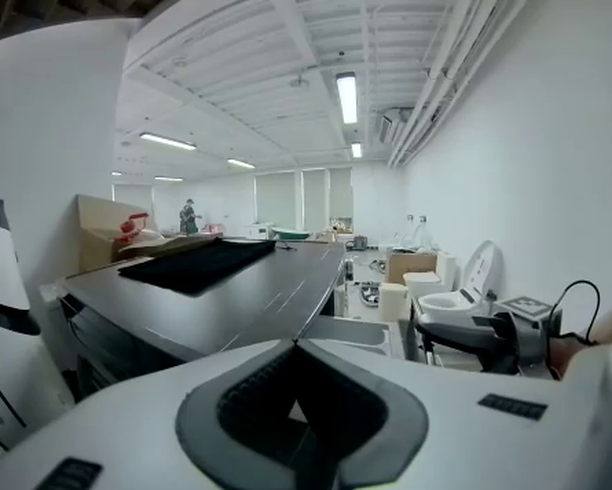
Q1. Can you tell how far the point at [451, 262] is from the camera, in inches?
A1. 89 in.

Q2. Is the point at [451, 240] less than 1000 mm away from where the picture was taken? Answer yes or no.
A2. No.

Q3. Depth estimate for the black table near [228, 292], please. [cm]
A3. 28 cm.

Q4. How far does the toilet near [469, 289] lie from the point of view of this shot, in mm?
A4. 1703 mm.

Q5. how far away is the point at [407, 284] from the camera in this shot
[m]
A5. 2.50 m.

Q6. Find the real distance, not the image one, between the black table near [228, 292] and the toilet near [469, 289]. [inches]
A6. 88 in.

